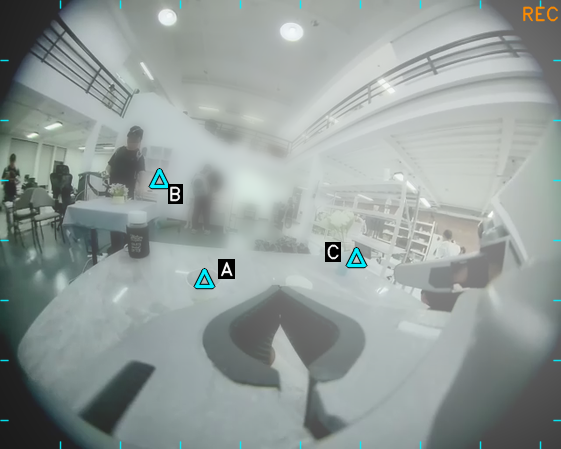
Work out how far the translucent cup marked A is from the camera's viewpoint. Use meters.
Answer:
0.26 meters
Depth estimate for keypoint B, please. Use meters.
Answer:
2.51 meters
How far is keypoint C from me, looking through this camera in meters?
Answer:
2.30 meters
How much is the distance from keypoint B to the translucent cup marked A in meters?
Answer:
3.78 meters
